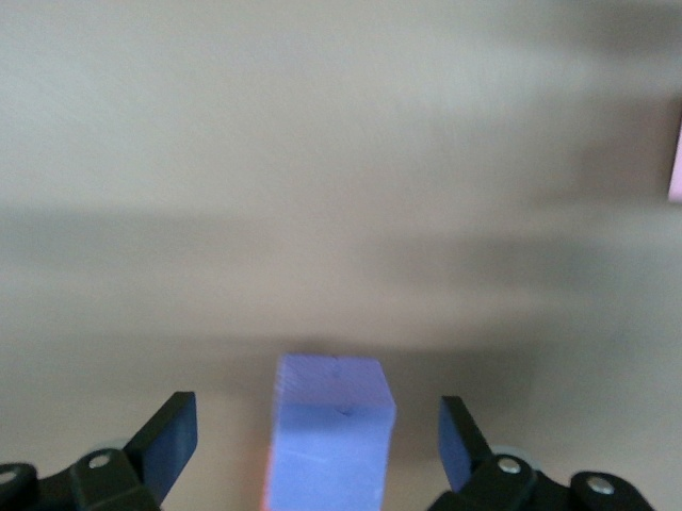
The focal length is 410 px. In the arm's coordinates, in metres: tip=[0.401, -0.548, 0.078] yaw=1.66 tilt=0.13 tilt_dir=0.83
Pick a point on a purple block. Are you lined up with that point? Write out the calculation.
Purple block: pixel (327, 437)
Spot straight below the gripper: (314, 340)
Gap right in the image ≈ 0.005 m
Gap up in the image ≈ -0.025 m
Image right, in the arm's axes = (cos(yaw), sin(yaw)) = (cos(1.66), sin(1.66)) = (-0.089, 0.996)
Image up, in the arm's axes = (-sin(yaw), cos(yaw)) = (-0.996, -0.089)
Move = gap right × image right + gap up × image up = 0.005 × (-0.089, 0.996) + (-0.025) × (-0.996, -0.089) = (0.024, 0.007) m
Target = tip + move = (0.401, -0.548) + (0.024, 0.007) = (0.425, -0.541) m
Distance to move = √(0.024² + 0.007²) = 0.025 m
Lined up (within 0.02 m)? 0.025 ≥ 0.02, so no
